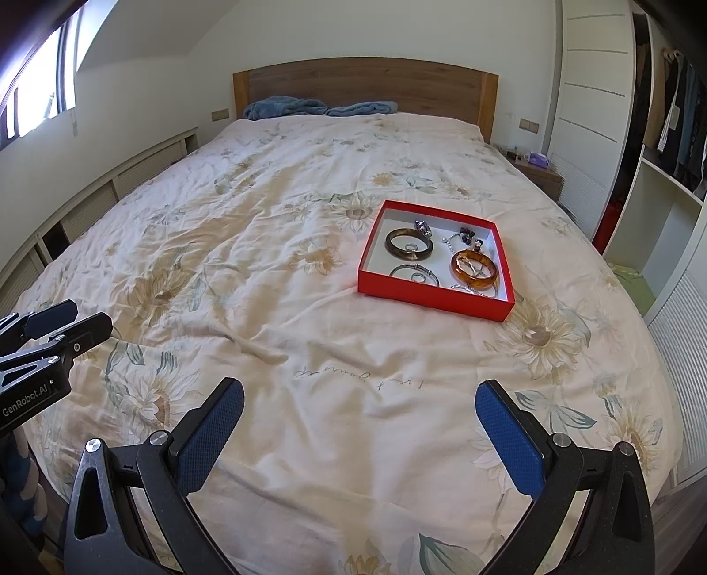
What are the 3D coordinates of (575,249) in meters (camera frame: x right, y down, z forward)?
(0.444, -0.107, 0.427)

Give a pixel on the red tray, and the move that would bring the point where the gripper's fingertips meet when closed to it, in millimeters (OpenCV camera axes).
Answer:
[433,300], offset (90, -38, 201)

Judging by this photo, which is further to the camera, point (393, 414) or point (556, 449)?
point (393, 414)

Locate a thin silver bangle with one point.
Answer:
(413, 273)

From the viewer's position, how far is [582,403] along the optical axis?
0.23 m

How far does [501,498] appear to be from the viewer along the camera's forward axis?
160 mm

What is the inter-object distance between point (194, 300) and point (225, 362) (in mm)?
140

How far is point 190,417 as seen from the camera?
0.230 feet

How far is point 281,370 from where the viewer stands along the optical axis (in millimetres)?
275

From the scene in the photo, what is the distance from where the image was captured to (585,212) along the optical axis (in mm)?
1165

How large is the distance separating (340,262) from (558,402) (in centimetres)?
35.3

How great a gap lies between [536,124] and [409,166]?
1.65 m

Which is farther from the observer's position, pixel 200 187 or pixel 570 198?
pixel 570 198

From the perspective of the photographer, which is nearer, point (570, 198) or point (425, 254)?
point (425, 254)

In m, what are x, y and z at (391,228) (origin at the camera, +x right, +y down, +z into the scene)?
(0.054, -0.128, 0.462)

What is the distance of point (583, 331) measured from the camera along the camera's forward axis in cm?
29.2

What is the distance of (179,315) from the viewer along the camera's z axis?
1.046 feet

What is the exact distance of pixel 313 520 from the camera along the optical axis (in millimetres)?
159

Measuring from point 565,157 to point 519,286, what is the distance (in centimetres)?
176.3
